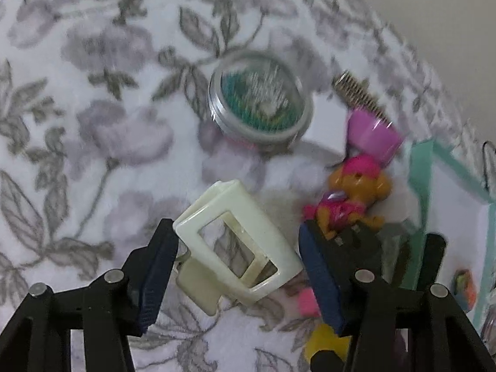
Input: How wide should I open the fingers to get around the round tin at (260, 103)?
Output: 7.0 centimetres.
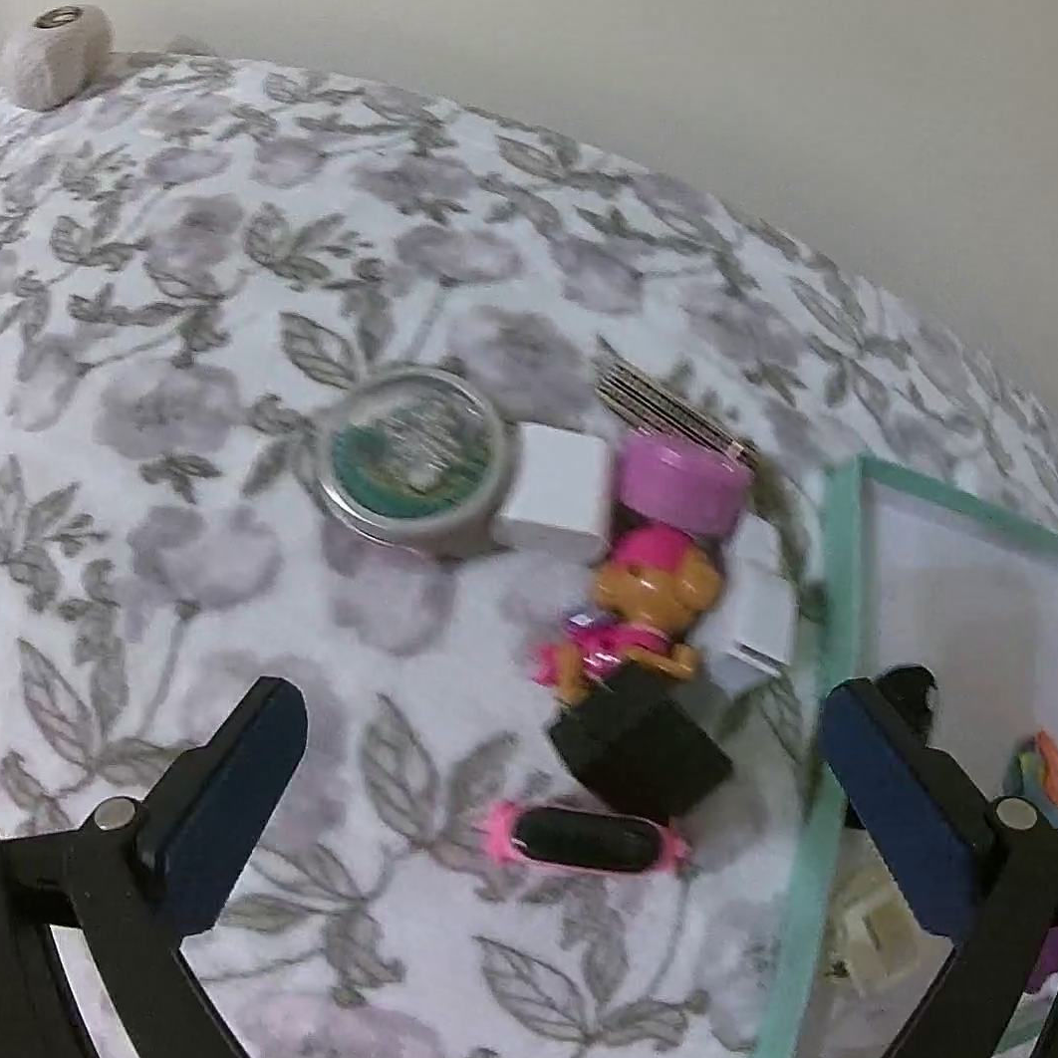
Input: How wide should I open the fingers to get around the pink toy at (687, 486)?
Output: 3.1 centimetres.
